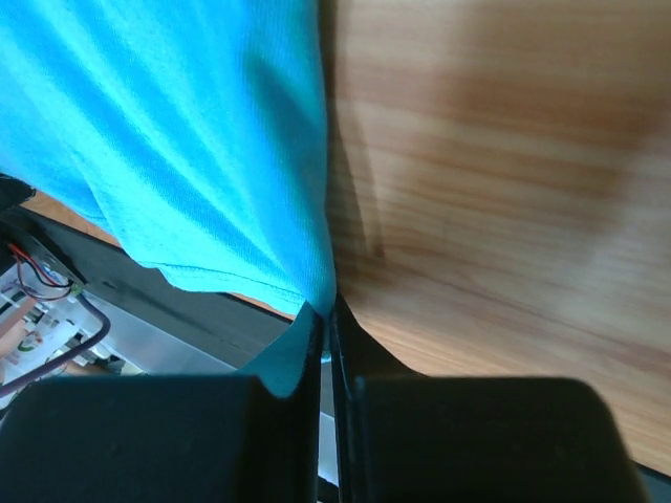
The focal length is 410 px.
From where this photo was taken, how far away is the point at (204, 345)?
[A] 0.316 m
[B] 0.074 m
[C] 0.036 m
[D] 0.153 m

A

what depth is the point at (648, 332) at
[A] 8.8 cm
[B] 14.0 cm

A

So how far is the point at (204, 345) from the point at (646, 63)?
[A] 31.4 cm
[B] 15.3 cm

A

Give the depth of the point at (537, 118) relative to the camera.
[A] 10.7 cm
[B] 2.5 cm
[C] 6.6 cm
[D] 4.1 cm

C

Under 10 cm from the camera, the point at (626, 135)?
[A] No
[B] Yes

B

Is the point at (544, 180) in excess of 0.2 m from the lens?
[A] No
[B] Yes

A

